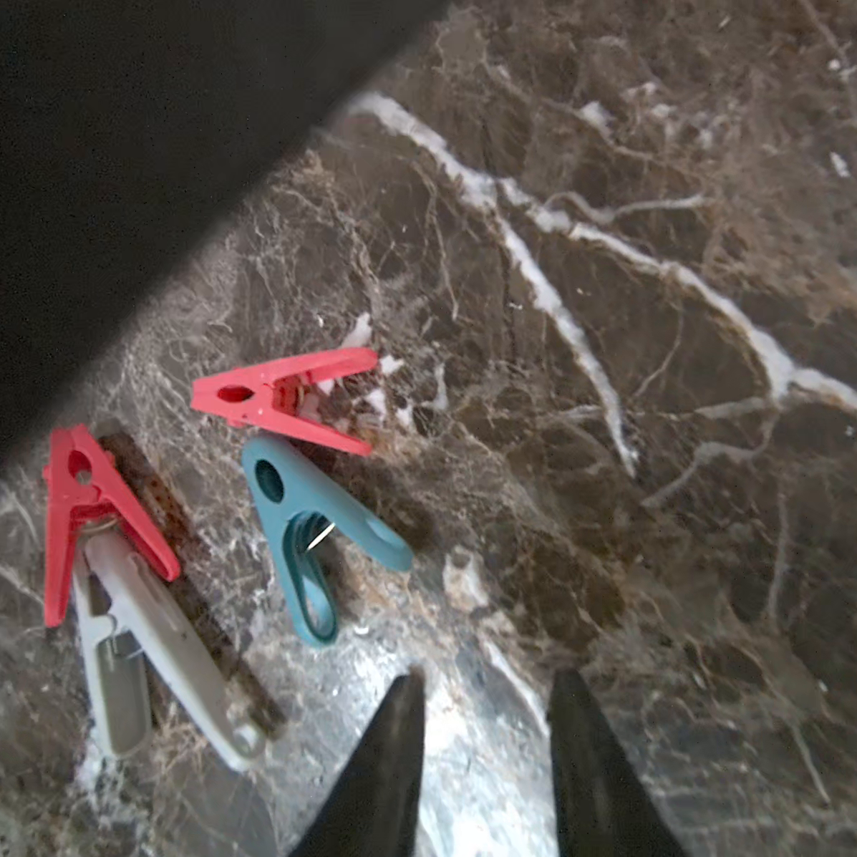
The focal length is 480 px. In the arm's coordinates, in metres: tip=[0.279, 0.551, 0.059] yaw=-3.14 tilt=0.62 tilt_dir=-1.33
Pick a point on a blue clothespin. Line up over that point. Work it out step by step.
Blue clothespin: pixel (298, 500)
Where the gripper would land: (510, 641)
Offset right in the image ≈ -0.056 m
Offset up in the image ≈ 0.036 m
Image right, in the arm's axes = (cos(yaw), sin(yaw)) = (cos(-3.14), sin(-3.14)) = (-1.000, -0.002)
Image up, in the arm's axes = (-sin(yaw), cos(yaw)) = (0.002, -1.000)
Move = offset right × image right + offset up × image up = -0.056 × (-1.000, -0.002) + 0.036 × (0.002, -1.000) = (0.056, -0.036) m
Target = tip + move = (0.279, 0.551) + (0.056, -0.036) = (0.335, 0.515) m
Length of the move = √(0.056² + (-0.036)²) = 0.067 m
Lined up before moving (within 0.02 m)? 0.067 ≥ 0.02, so no
